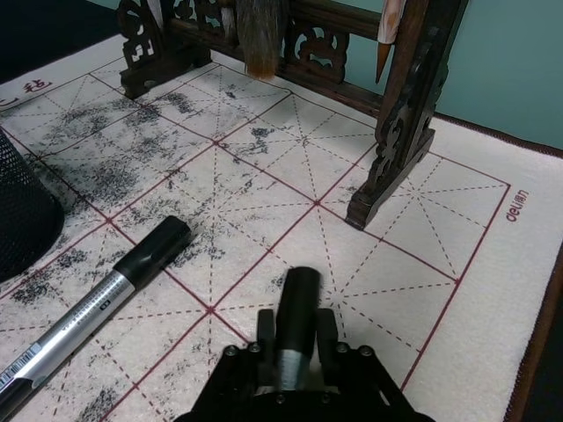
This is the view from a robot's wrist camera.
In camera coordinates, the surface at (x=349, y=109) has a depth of 12.2 inches.
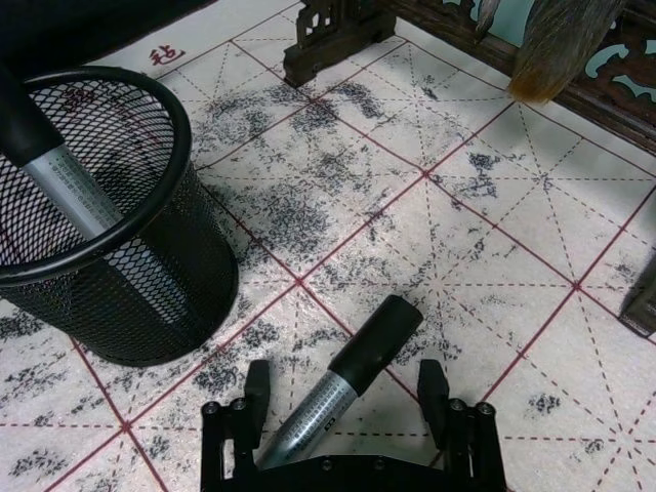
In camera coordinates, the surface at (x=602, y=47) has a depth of 6.9 inches.
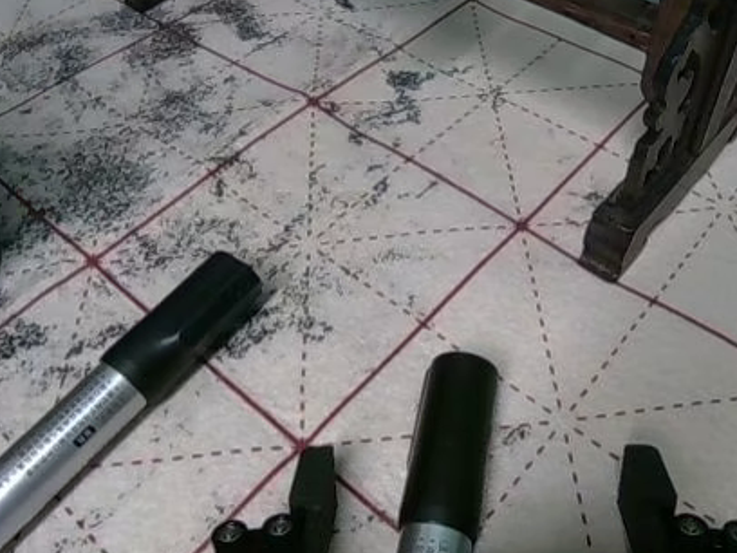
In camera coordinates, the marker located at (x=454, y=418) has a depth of 7.0 inches.
